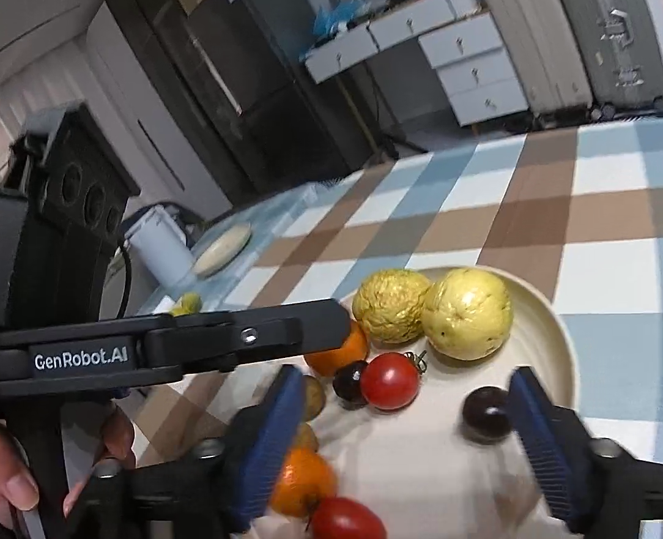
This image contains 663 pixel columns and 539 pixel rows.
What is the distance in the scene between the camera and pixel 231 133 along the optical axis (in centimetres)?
250.4

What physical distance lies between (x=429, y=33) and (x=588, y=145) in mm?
1433

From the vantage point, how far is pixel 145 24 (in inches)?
83.70

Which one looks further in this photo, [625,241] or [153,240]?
[153,240]

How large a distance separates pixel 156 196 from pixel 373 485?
3.658 m

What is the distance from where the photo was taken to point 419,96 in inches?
79.81

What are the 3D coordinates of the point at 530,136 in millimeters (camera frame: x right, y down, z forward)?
(227, -161, 377)

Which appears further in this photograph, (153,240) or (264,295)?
(153,240)

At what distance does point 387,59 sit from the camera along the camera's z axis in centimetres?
197.9

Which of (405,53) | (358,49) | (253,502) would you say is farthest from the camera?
(405,53)

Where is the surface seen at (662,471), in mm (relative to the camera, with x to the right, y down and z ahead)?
(70, 45, 49)

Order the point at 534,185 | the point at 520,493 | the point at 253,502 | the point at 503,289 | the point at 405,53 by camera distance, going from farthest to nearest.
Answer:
the point at 405,53 → the point at 534,185 → the point at 503,289 → the point at 520,493 → the point at 253,502

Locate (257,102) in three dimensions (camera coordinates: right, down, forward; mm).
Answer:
(-489, -1006, 2109)

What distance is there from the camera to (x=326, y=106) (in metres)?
1.994

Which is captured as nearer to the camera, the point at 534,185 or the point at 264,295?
the point at 534,185

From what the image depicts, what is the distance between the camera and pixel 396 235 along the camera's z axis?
0.364 m

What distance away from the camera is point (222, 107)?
2.372m

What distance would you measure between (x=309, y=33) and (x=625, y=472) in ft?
7.796

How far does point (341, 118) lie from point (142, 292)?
145.2 cm

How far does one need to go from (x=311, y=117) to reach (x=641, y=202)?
1.971 metres

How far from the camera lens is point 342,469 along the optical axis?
7.46 inches

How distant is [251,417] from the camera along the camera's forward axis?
0.093m

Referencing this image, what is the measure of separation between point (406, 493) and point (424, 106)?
2.240 m
